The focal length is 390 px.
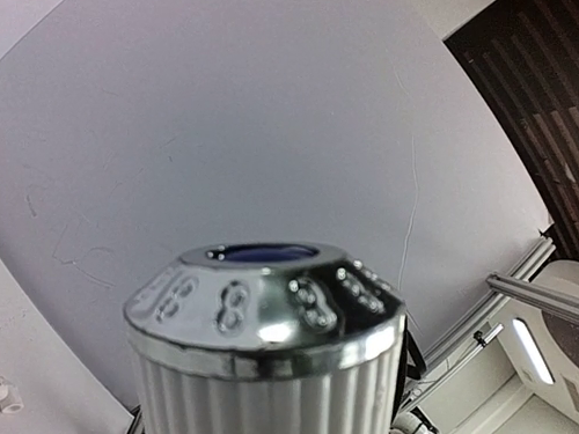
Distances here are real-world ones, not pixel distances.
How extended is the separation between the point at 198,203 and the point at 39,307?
376 millimetres

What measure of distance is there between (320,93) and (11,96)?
0.620m

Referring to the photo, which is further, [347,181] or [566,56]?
[566,56]

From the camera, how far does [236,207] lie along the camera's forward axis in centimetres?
70.2

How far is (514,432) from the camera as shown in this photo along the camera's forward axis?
433.5cm

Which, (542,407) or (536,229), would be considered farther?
(542,407)

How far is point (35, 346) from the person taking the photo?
0.554 m

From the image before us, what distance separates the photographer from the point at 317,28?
696mm

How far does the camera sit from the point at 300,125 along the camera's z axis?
70.5 centimetres

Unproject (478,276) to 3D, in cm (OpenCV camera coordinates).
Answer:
(40.2, 12.1, 76.4)

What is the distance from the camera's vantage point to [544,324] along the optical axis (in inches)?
118.89

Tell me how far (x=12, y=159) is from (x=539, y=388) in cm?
567.1

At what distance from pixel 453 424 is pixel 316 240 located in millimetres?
4960

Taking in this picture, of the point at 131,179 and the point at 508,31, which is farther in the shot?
the point at 508,31

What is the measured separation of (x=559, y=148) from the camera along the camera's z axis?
6.388 feet

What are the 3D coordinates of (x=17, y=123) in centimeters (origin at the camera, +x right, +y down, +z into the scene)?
(-53.5, -19.2, 63.9)

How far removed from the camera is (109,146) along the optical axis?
0.670 metres

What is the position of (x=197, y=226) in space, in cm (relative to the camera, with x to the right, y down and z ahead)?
(-16.6, 1.6, 69.7)

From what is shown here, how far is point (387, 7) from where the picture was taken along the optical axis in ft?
2.318

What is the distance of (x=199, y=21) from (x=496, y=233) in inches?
28.90

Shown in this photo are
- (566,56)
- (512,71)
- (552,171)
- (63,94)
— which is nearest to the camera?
(63,94)

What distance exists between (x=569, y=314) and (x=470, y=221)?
0.933 ft

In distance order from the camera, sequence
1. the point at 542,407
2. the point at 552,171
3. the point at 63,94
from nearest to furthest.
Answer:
the point at 63,94
the point at 552,171
the point at 542,407
